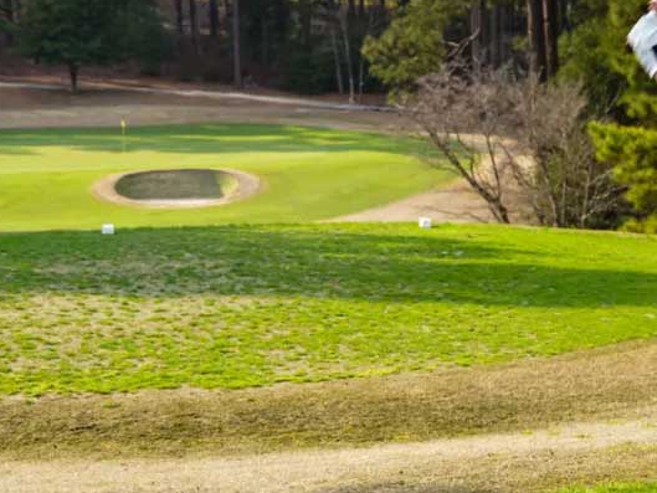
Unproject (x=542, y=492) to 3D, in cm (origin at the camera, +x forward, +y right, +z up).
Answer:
(767, 120, -138)

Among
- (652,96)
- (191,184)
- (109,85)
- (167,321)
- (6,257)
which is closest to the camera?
(167,321)

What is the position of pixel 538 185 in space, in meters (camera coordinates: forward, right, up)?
(28.60, 4.42, 1.28)

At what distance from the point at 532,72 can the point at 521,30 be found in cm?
4941

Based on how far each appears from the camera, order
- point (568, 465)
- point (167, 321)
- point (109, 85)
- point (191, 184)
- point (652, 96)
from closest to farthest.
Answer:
1. point (568, 465)
2. point (167, 321)
3. point (652, 96)
4. point (191, 184)
5. point (109, 85)

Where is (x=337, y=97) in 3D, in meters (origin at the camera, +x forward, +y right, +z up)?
(72.85, 0.46, 7.94)

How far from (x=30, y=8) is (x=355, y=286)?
5259 cm

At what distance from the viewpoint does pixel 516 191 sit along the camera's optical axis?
30.4 meters

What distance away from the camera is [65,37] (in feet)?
217

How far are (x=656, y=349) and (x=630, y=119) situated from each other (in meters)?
21.4

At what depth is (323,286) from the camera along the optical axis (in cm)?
1770

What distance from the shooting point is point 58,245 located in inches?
815

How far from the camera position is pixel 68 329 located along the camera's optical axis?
1529 cm

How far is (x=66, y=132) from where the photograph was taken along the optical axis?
53677 mm

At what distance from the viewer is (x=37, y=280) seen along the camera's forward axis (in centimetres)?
1790

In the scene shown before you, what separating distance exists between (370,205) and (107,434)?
2183cm

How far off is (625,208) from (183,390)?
751 inches

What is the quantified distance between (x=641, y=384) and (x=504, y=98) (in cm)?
1634

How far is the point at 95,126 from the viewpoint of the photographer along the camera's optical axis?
183 feet

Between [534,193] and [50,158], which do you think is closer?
[534,193]

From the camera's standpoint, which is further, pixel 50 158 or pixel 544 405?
pixel 50 158

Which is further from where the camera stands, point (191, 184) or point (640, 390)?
point (191, 184)

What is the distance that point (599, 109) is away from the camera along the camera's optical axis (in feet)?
108
